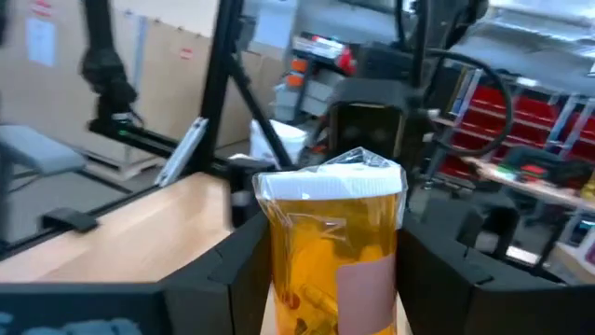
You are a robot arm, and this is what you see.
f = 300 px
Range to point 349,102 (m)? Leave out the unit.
0.190

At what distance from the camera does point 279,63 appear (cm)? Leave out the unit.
376.9

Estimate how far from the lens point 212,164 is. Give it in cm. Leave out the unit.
61.3

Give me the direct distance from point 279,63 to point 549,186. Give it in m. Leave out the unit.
2.979

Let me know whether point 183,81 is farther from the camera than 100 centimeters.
yes

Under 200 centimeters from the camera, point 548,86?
no

